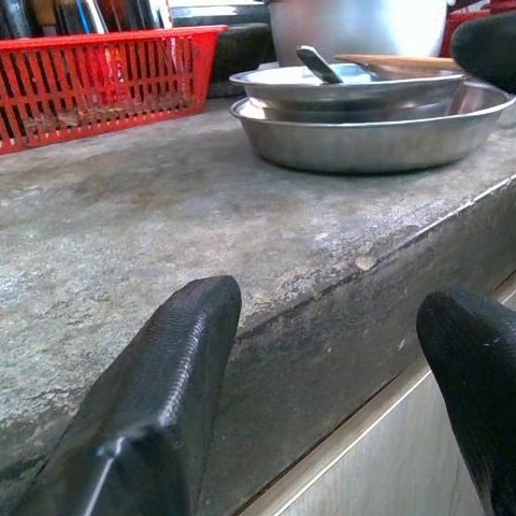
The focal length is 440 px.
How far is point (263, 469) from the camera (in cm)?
16.3
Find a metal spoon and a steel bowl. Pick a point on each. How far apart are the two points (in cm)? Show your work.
Metal spoon: at (310, 56), depth ≈ 21.2 cm
Steel bowl: at (374, 145), depth ≈ 23.0 cm
Gap in the image plane ≈ 5.2 cm
Depth gap = 23.0 − 21.2 = 1.8 cm
Straight-line distance = √(gap in the image plane² + depth gap²) = √(5.2² + 1.8²) = 5.5 cm
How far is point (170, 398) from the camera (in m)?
0.06
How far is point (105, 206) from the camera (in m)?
0.24
